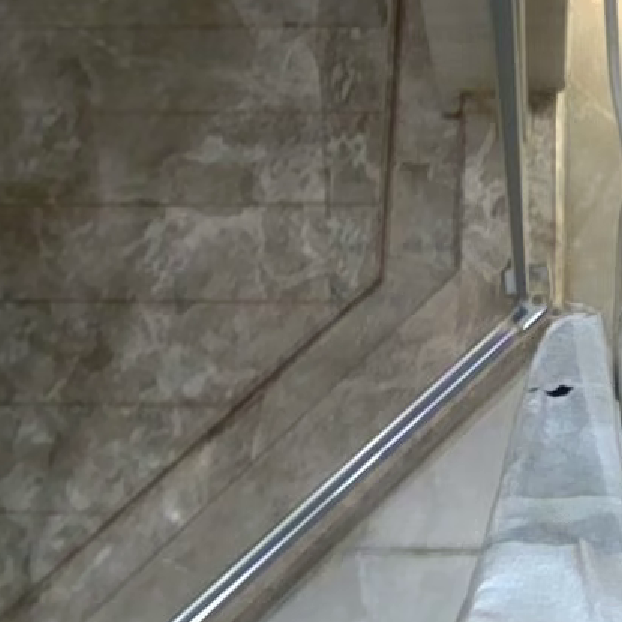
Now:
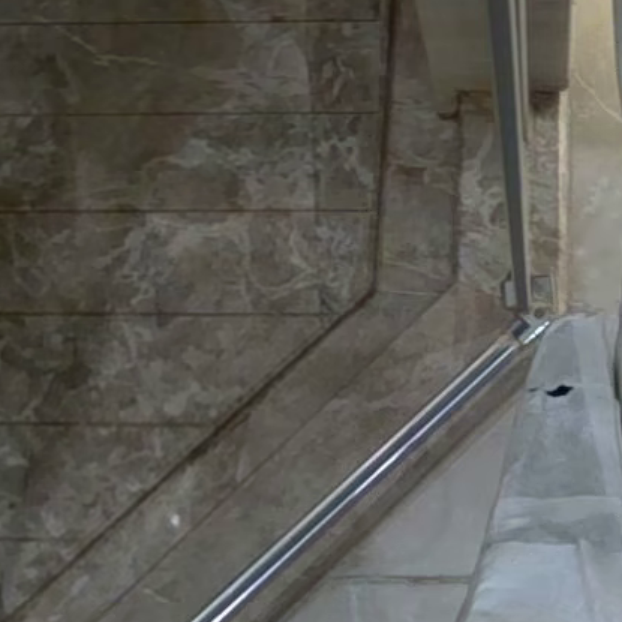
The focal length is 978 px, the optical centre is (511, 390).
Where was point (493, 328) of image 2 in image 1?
[494, 314]
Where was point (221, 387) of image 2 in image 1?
[236, 370]
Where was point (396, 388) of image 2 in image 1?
[402, 371]
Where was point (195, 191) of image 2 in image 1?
[212, 185]
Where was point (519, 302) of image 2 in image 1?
[518, 289]
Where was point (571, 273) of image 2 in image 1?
[568, 264]
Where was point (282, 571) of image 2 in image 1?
[295, 541]
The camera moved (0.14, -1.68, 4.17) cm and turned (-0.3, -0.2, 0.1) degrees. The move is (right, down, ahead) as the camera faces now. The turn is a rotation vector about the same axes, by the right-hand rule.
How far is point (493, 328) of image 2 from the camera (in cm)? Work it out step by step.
Match in image 1: (494, 314)
Lens distortion: small
Without the rotation = (494, 314) rotated by (0.3, 0.2, -0.1) degrees = (497, 309)
Parallax in y = 309 - 328 = -19 px
Pixels from centre = 309 - 390 = -81 px
Depth = (focal length * move down - pixels from centre * move ahead) / parallax = (978 * (-1.68) - (-81) * 4.17) / (-19) = (-1643.04 - (-337.77)) / (-19) = -1305.27 / (-19) = 68.7 cm
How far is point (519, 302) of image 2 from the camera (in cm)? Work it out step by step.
Match in image 1: (518, 289)
Lens distortion: small
Without the rotation = (518, 289) rotated by (0.3, 0.2, -0.1) degrees = (521, 284)
Parallax in y = 284 - 302 = -18 px
Pixels from centre = 284 - 390 = -106 px
Depth = (focal length * move down - pixels from centre * move ahead) / parallax = (978 * (-1.68) - (-106) * 4.17) / (-18) = (-1643.04 - (-442.02)) / (-18) = -1201.02 / (-18) = 66.7 cm
